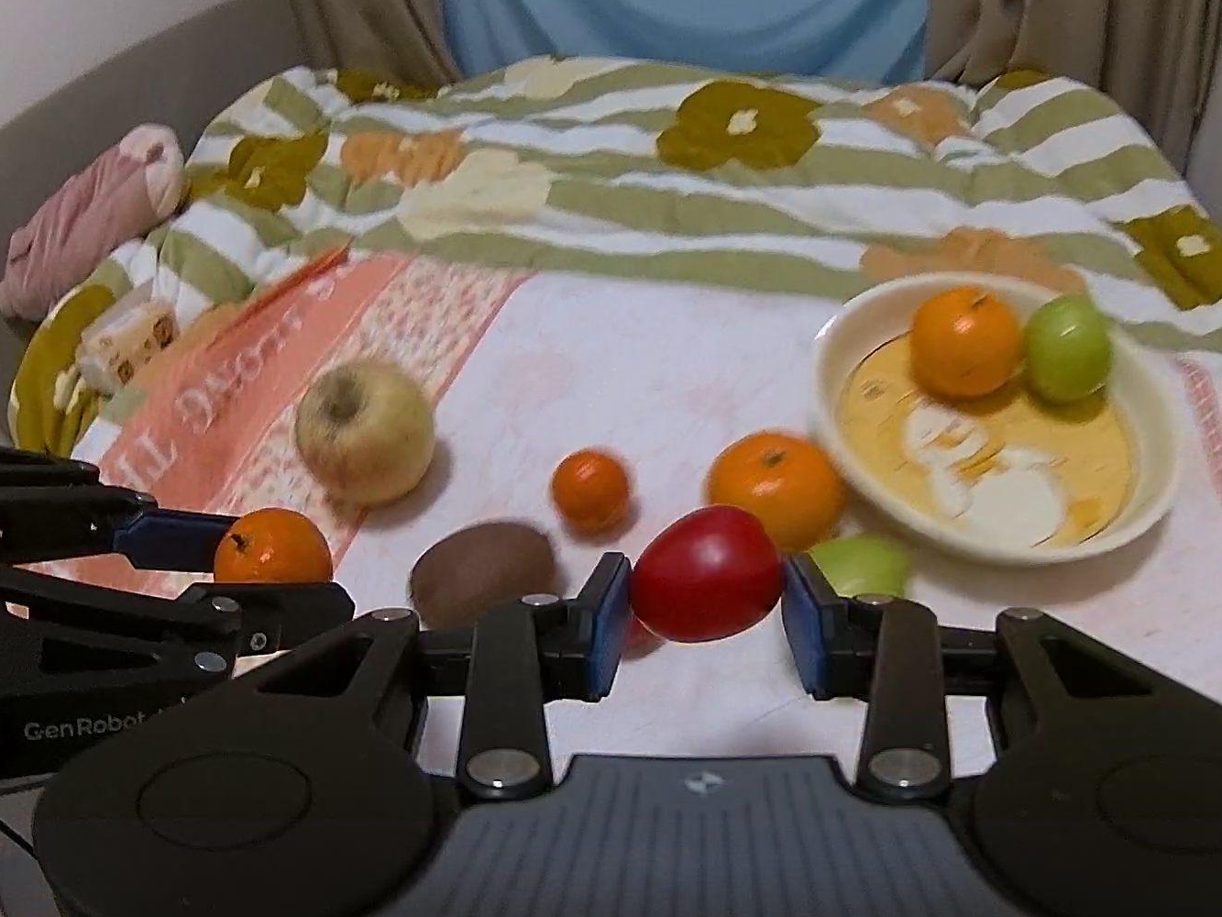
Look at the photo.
If you listed the objects in the order a Hebrew reader scans a line, which comes last, the red tomato at (709, 578) or the green apple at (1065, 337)?
Options: the red tomato | the green apple

the red tomato

Would pushing the red tomato at (709, 578) toward the green apple send it rightward in this image?
Options: yes | no

yes

Pulled directly away from the camera, would the green apple lead the way ahead of the red tomato at (709, 578)?
Options: yes | no

yes

If a depth map placed the green apple at the distance where the red tomato at (709, 578) really is, would the mapped distance for the green apple be too low or too high?
Options: too low | too high

too low

